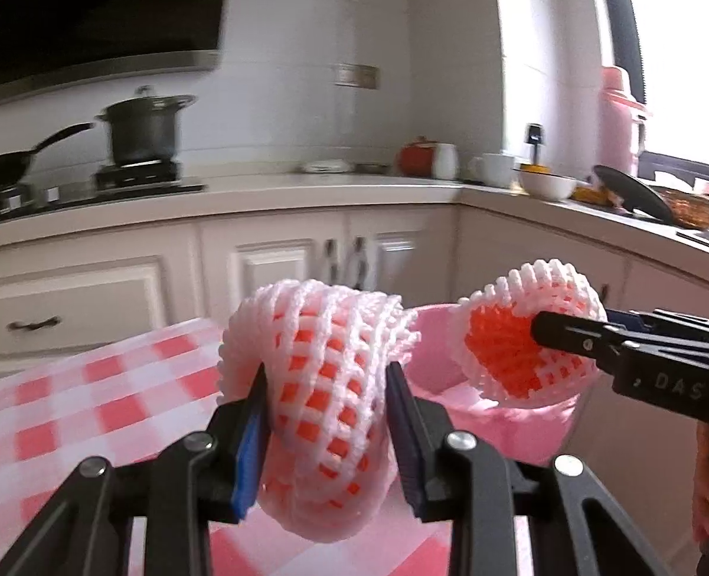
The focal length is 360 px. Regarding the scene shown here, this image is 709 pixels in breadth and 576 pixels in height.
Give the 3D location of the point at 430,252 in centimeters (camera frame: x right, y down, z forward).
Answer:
(18.2, -8.5, 85.5)

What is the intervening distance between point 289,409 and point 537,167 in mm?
933

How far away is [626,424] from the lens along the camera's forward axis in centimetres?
47.9

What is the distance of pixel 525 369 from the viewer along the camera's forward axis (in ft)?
0.595

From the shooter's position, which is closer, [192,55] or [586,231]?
[586,231]

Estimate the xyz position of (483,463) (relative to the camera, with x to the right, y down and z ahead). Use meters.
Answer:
(0.028, 0.037, 0.068)

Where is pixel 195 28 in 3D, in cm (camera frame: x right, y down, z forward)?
(-44.9, -75.8, 78.1)

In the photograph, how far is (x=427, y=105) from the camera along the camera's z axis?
1.211 meters

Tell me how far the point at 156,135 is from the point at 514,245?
83.9 centimetres

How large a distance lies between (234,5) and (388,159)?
832mm

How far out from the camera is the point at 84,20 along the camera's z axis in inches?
23.19

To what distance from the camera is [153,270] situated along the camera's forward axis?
59.9 cm

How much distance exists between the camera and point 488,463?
68 millimetres

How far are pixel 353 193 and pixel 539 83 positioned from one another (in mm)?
798

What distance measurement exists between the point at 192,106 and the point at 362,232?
74.7cm

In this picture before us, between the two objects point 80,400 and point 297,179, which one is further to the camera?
point 297,179

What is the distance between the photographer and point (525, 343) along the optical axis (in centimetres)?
18.1

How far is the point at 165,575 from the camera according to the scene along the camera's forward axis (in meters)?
0.037

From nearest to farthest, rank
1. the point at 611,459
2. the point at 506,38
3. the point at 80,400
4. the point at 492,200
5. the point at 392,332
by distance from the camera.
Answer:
the point at 392,332
the point at 80,400
the point at 611,459
the point at 492,200
the point at 506,38

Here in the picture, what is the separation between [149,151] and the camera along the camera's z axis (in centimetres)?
70.8

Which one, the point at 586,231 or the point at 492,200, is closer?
the point at 586,231

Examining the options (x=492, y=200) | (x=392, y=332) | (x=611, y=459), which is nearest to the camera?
(x=392, y=332)

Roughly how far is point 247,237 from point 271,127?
0.654 m
